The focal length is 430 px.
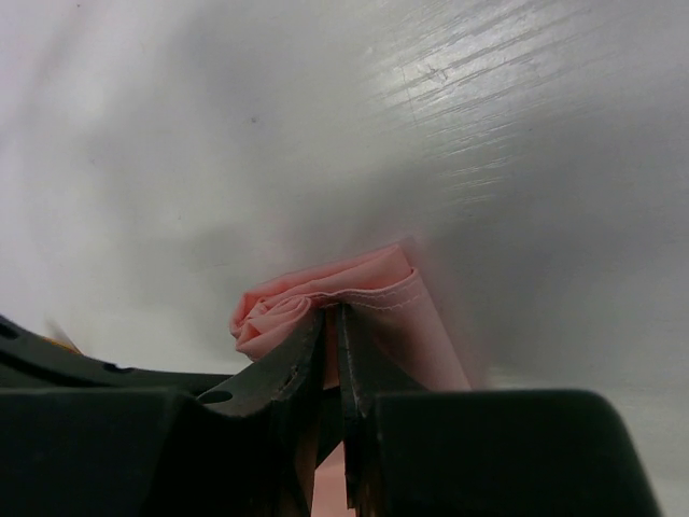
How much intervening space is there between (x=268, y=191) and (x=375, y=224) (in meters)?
0.041

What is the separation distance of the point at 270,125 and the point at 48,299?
0.286 metres

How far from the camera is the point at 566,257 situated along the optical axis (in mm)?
103

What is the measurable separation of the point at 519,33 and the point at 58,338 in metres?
0.399

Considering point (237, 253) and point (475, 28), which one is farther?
point (237, 253)

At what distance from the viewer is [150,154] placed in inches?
6.76

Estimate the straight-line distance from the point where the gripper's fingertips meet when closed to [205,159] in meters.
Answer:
0.074

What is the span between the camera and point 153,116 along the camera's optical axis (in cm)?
16.0

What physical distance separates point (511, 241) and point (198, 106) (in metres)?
0.111

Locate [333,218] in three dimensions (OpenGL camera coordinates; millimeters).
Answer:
(-4, 14, -136)

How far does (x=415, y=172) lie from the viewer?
114 mm

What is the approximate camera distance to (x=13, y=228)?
0.960 feet

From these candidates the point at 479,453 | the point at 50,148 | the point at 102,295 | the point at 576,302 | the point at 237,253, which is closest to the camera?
the point at 479,453

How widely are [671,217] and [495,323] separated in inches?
1.98

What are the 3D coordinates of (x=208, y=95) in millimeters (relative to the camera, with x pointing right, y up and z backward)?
(-46, 55, -141)

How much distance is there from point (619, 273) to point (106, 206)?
216 mm

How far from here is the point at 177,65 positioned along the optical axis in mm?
142

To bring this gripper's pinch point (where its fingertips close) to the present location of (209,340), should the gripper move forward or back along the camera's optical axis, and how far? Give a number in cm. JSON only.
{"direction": "forward", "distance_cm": 6.7}

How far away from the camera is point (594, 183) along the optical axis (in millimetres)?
93

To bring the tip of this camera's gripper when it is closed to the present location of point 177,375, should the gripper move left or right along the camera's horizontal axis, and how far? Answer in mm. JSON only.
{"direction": "left", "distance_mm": 52}

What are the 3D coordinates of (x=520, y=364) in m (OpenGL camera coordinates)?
(0.051, -0.030, -0.124)

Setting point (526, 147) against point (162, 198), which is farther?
point (162, 198)

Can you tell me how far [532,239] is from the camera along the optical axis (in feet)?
0.346

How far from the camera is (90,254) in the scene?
24.5cm

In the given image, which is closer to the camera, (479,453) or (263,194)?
(479,453)

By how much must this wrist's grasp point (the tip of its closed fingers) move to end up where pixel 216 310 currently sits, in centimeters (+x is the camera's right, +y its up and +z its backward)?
(-5.5, -0.4, -5.0)

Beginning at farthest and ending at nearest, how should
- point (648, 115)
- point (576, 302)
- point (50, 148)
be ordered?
point (50, 148) → point (576, 302) → point (648, 115)
